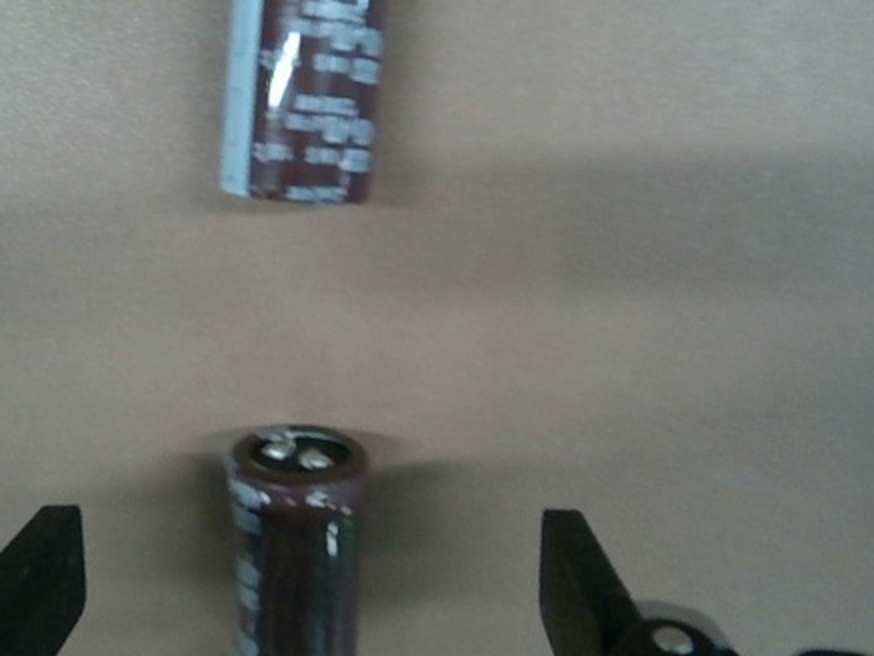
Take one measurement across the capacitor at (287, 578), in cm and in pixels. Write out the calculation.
Actual size ≈ 2.4 cm
Edge pixels: (239, 578), (357, 578)
Size in pixels = 357 - 239 = 118 px
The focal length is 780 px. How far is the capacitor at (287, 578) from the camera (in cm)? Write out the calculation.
Depth = focal length * actual size / size in pixels = 780 * 2.4 / 118 = 15.9 cm
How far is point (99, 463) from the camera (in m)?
0.180
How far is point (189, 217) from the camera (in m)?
0.170
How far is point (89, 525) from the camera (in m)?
0.183
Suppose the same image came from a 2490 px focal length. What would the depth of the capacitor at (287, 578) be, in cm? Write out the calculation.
Depth = focal length * actual size / size in pixels = 2490 * 2.4 / 118 = 50.6 cm
